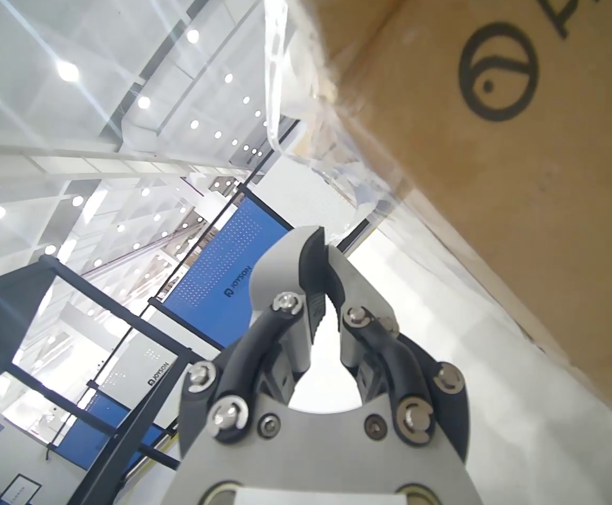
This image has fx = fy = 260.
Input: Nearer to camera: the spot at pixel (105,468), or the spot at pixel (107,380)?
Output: The spot at pixel (105,468).
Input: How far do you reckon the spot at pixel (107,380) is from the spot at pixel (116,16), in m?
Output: 5.37 m.
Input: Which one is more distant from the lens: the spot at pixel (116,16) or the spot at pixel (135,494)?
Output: The spot at pixel (116,16).
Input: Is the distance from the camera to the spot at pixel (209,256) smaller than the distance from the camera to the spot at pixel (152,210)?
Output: Yes.
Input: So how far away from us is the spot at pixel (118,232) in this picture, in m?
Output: 6.39 m.
